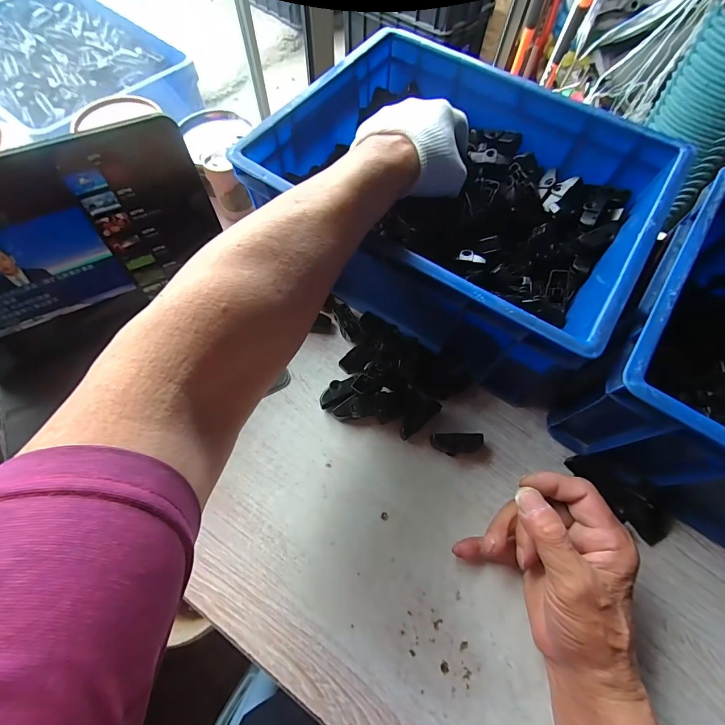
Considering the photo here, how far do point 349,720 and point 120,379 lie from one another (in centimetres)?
28.5

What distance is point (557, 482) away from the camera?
26.0 centimetres

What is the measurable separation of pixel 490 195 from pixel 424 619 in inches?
15.11

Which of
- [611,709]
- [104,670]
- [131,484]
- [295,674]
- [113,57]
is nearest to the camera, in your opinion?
[104,670]

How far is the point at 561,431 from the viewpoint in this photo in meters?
0.345

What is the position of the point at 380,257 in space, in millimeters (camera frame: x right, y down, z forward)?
(14, -84, 288)

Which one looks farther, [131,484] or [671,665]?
[671,665]

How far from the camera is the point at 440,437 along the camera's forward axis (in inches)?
13.17

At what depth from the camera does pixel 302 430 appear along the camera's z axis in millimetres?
344

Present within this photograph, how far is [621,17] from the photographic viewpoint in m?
1.085

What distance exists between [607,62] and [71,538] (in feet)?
5.248

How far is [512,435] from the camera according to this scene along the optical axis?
1.145 ft

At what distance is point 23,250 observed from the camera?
289 millimetres

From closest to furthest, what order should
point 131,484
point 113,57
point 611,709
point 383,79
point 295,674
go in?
point 131,484 < point 611,709 < point 295,674 < point 383,79 < point 113,57

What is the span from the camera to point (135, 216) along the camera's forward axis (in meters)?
0.311

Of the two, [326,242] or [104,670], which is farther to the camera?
[326,242]

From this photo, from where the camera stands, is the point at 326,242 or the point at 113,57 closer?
the point at 326,242

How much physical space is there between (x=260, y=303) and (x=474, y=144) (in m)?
0.339

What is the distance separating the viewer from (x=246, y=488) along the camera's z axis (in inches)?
12.62

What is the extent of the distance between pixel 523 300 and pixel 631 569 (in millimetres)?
214

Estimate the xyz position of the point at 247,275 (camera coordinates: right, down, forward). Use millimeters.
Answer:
(-60, -45, 188)

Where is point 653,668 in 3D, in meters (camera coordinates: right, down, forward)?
(0.222, 0.234, 0.276)
